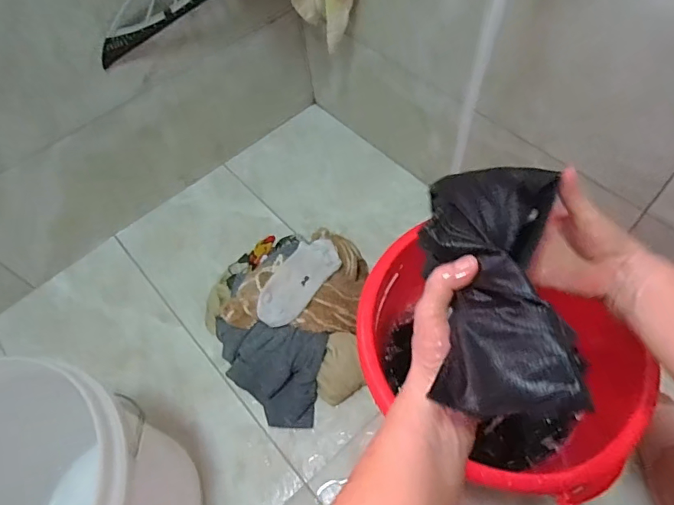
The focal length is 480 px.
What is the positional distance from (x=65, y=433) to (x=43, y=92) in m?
0.60

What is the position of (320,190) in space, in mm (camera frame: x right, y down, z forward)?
(-38, -148, 1130)

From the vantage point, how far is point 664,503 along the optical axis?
0.69 meters

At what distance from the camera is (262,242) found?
0.99 m

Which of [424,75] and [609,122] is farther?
[424,75]

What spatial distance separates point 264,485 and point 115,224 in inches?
27.18

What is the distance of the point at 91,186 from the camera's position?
1.04 metres

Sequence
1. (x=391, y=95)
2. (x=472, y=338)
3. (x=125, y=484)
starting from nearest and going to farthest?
(x=472, y=338)
(x=125, y=484)
(x=391, y=95)

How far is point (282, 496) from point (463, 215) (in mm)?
622

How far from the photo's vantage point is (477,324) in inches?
12.83

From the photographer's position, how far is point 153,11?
0.86m

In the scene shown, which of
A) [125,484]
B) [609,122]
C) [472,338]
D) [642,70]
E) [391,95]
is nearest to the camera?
[472,338]

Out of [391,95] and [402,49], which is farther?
[391,95]

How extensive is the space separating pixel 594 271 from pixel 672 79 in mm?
298

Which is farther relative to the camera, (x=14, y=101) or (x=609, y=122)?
(x=14, y=101)

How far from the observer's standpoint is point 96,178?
103.7 cm

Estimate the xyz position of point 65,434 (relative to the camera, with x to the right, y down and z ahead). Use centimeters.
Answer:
(-45.9, 30.7, 81.4)

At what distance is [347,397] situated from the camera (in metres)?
0.86

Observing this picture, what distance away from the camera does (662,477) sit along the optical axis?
0.70 metres

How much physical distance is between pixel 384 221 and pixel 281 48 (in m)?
0.49

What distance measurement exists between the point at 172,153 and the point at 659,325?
3.305ft

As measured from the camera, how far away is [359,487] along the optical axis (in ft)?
1.04

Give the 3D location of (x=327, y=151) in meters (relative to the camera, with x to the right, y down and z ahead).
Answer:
(-0.025, -0.254, 1.191)
